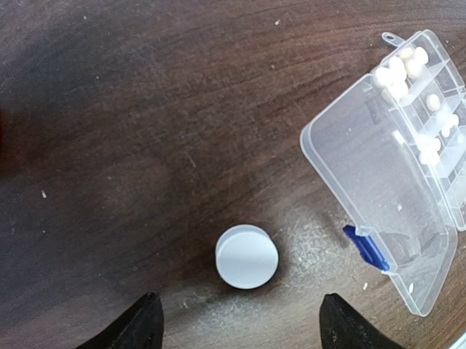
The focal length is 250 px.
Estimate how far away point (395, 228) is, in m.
0.127
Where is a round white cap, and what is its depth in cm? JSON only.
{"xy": [246, 254], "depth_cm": 10.6}
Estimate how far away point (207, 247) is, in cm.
11.7
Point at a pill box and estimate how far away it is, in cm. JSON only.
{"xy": [373, 145], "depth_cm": 12.3}
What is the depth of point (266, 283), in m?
0.121
